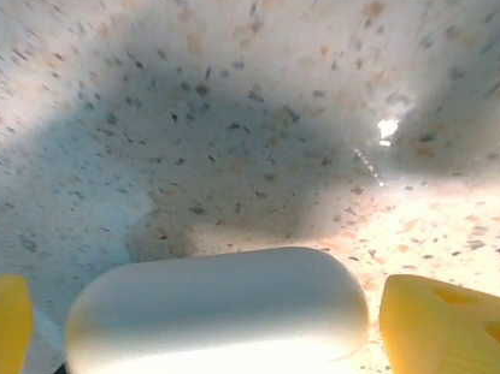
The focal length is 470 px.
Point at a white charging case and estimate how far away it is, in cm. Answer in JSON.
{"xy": [251, 328], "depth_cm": 8.4}
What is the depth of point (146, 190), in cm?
13.6
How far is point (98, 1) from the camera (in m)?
0.104
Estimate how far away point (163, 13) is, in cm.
10.0
